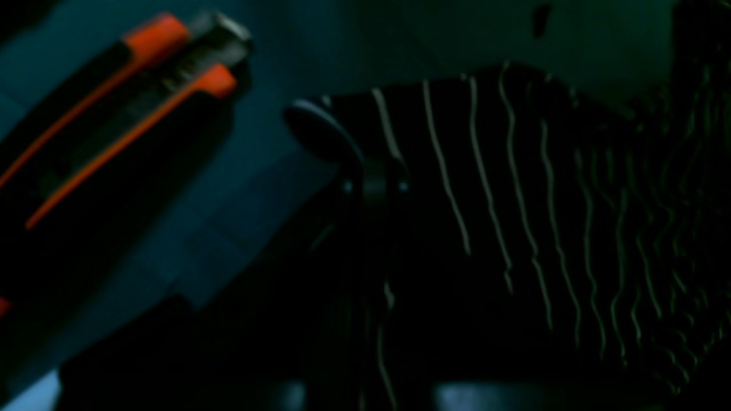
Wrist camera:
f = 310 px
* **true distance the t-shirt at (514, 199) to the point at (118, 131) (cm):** 20
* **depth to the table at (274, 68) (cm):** 14
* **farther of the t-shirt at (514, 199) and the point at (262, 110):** t-shirt at (514, 199)
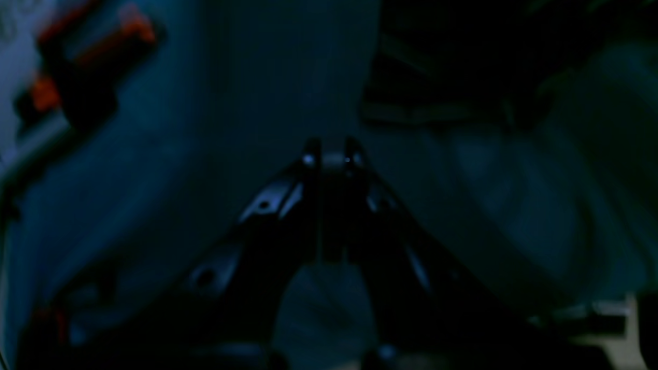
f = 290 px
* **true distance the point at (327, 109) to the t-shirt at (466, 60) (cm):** 12
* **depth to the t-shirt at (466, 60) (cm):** 24
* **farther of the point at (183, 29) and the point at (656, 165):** point at (183, 29)
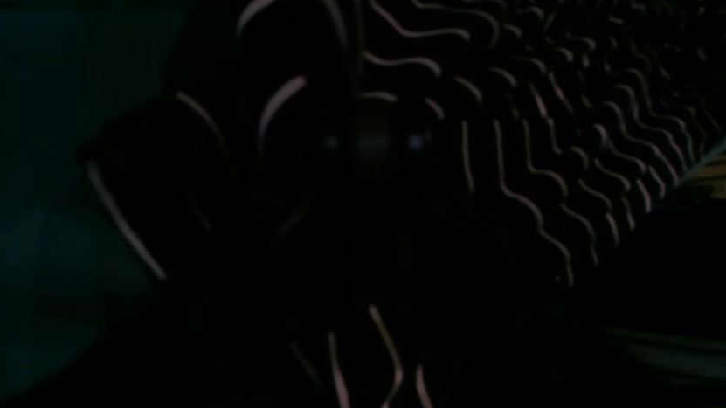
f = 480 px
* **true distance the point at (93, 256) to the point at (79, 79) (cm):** 6
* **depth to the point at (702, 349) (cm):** 30
